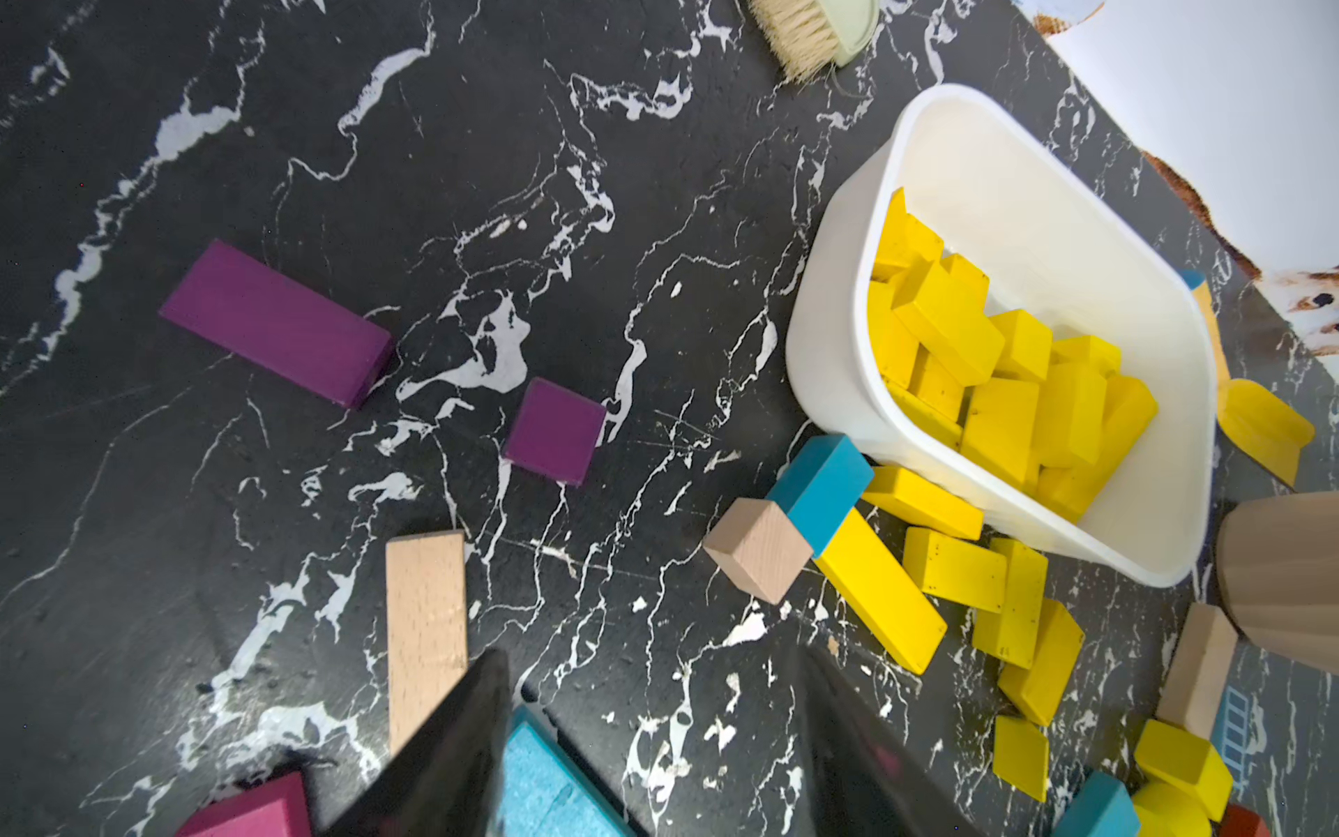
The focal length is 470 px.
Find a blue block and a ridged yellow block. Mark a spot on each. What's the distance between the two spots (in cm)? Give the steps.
Blue block: pixel (825, 480), depth ≈ 21.1 cm
Ridged yellow block: pixel (1034, 687), depth ≈ 25.7 cm
Gap across the image ≈ 17.4 cm
Depth gap = 25.7 − 21.1 = 4.6 cm
Straight-line distance = √(gap across the image² + depth gap²) = √(17.4² + 4.6²) = 18.0 cm
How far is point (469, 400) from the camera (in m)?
0.187
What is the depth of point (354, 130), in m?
0.183
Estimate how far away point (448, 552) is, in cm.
16.5
